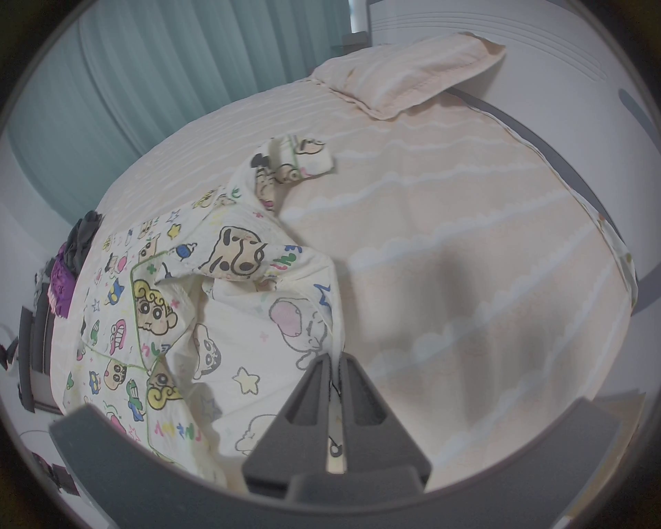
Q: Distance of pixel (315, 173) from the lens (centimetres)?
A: ~18.5 centimetres.
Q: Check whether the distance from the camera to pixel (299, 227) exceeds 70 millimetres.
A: Yes.
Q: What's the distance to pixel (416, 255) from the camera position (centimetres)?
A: ~13.4 centimetres.
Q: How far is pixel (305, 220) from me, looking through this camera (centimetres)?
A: ~16.6 centimetres.
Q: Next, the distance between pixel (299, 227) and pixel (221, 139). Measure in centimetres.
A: ~39.2 centimetres.
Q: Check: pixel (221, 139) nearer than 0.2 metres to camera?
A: No.
